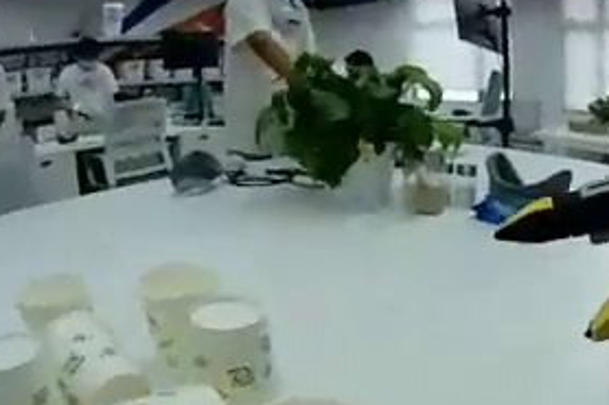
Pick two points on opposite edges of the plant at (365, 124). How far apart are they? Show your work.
Physical size ~ 40.0 cm
Edges: (260, 113), (461, 135)
Apparent size = sqrt((461 - 260)**2 + (135 - 113)**2) = 202 px
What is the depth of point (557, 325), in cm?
43.4
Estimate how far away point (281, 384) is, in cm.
36.8
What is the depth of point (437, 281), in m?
0.56
